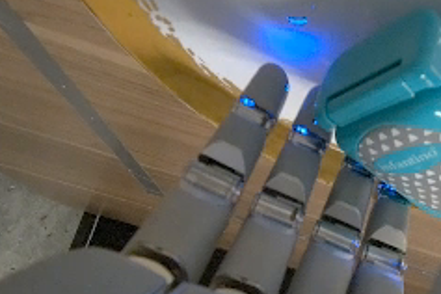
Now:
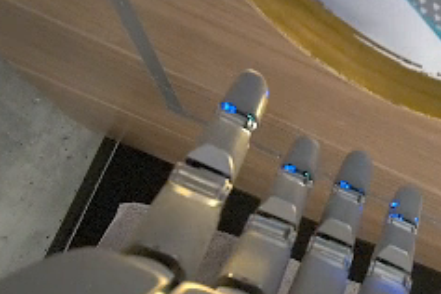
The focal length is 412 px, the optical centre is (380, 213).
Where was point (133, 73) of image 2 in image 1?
[108, 166]
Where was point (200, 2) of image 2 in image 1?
[170, 118]
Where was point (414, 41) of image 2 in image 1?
hidden
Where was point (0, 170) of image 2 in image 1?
out of view
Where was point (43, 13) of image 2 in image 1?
[12, 124]
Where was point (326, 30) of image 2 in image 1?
hidden
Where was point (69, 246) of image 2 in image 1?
out of view
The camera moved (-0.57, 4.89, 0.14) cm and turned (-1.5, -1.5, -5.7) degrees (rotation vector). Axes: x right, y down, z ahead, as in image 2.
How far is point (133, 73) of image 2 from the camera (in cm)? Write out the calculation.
Match in image 1: (108, 166)
Lens distortion: small, but non-square pixels can throw off triangulation
Estimated depth: about 40.3 cm
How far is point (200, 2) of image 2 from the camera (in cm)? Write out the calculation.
Match in image 1: (170, 118)
Lens distortion: small, but non-square pixels can throw off triangulation
Estimated depth: about 26.5 cm
